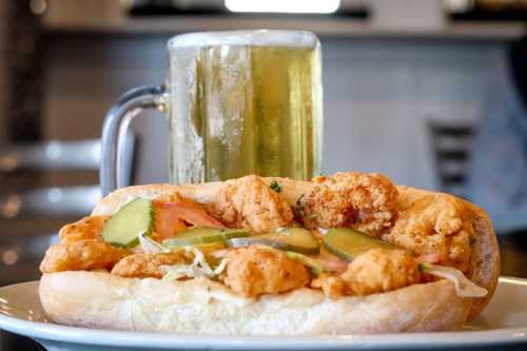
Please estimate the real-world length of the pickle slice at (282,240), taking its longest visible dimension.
roughly 4.1 centimeters
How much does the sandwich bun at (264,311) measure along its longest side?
roughly 20.2 centimeters
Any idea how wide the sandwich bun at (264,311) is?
roughly 6.9 centimeters
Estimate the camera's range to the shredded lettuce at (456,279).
roughly 64.6 centimeters
